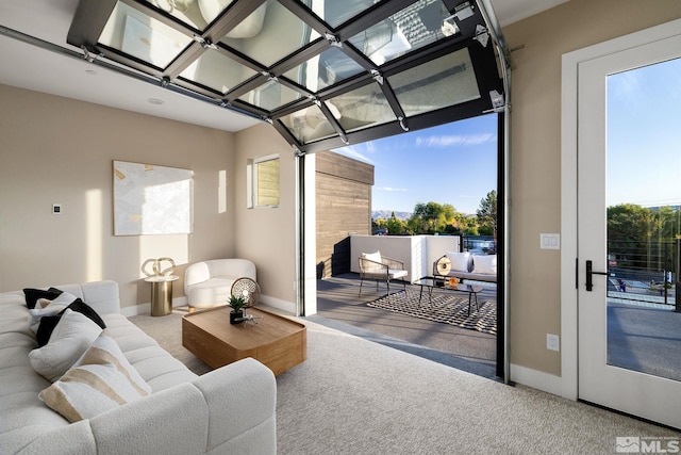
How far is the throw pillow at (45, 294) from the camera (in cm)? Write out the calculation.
Endpoints: (23, 293), (63, 292)
Real span ≈ 29.6 cm
Span in the image = √((63 − 23)² + (293 − 292)²) = 40 px
Focal length ≈ 290 px
Depth = focal length × real span / span in the image = 290 × 29.6 / 40 = 214.6 cm
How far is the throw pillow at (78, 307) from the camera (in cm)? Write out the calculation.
Endpoints: (35, 339), (103, 320)
Real span ≈ 36.5 cm
Span in the image = √((103 − 35)² + (339 − 320)²) = 71 px
Depth = focal length × real span / span in the image = 290 × 36.5 / 71 = 149.1 cm
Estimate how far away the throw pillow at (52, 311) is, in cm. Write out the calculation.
Endpoints: (30, 329), (72, 294)
Real span ≈ 33.5 cm
Span in the image = √((72 − 30)² + (329 − 294)²) = 55 px
Depth = focal length × real span / span in the image = 290 × 33.5 / 55 = 176.6 cm
